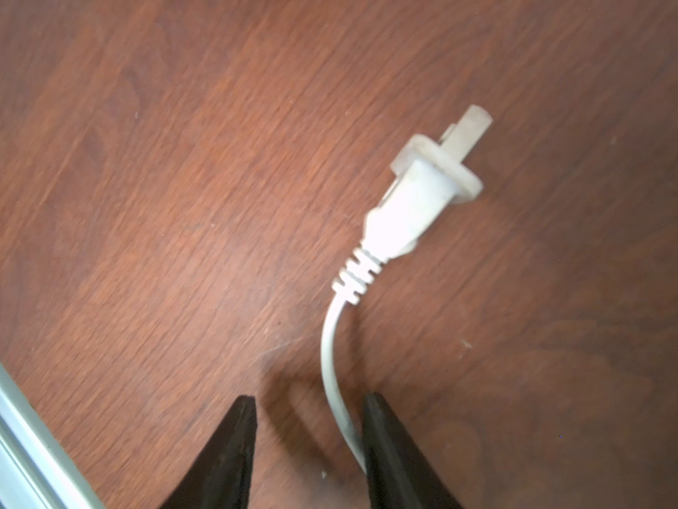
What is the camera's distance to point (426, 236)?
94mm

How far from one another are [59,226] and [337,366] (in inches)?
5.05

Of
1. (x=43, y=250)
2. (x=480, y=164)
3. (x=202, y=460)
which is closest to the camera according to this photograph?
(x=202, y=460)

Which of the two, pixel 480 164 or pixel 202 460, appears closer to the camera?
pixel 202 460

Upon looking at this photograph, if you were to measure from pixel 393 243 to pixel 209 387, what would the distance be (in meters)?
0.084

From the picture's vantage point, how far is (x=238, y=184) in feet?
0.332

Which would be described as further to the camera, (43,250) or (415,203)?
(43,250)

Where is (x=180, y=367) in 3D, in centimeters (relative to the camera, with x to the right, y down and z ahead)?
(-6.2, 4.1, 10.6)

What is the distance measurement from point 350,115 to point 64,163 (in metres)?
0.121

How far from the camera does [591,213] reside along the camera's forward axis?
0.294ft

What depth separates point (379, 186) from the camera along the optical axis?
9.5 cm

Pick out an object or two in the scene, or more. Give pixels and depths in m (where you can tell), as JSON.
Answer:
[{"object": "white cord", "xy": [329, 352]}, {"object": "white plug", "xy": [415, 198], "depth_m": 0.085}]

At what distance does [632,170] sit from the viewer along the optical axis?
8.8 centimetres

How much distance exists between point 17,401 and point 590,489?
0.223 meters

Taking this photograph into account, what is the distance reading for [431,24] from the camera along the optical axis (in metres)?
0.092

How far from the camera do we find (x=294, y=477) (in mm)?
102

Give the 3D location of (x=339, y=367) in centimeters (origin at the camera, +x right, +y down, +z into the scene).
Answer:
(-0.1, 3.6, 9.8)

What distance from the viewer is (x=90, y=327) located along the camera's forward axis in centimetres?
11.1
